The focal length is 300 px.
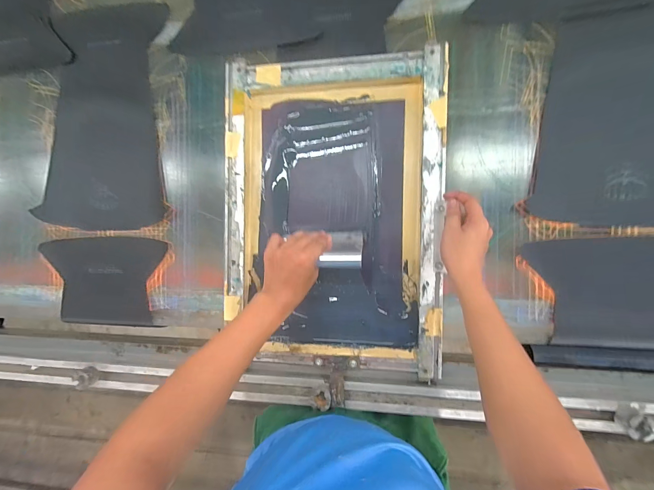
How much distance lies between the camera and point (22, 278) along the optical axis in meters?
0.680

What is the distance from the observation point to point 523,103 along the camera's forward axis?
0.505 meters

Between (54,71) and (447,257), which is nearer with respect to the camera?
(447,257)

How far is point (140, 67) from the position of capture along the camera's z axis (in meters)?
0.607

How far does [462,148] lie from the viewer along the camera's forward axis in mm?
530

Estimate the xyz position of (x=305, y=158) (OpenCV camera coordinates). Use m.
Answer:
(-0.041, -0.162, 0.569)

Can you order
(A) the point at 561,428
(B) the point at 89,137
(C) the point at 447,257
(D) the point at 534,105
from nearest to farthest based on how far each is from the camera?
1. (A) the point at 561,428
2. (C) the point at 447,257
3. (D) the point at 534,105
4. (B) the point at 89,137

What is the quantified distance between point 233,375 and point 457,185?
1.525 ft

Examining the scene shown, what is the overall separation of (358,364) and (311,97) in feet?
1.617

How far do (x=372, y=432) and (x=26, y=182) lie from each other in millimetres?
848

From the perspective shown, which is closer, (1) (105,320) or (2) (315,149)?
(2) (315,149)

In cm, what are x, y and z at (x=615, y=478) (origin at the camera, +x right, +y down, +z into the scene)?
(108.3, 87.7, 113.5)

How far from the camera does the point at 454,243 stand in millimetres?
431

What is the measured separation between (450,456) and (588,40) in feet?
4.858

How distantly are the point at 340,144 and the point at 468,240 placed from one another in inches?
11.12

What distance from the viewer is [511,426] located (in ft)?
1.108

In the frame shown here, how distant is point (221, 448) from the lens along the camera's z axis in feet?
4.410

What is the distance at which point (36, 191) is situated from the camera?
0.646 meters

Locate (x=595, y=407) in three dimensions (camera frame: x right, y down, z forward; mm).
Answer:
(421, 255, 473)

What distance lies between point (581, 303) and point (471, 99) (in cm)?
39.4

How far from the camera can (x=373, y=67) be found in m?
0.517

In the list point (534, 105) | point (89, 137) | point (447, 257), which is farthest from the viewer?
point (89, 137)

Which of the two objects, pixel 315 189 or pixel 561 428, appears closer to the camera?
pixel 561 428
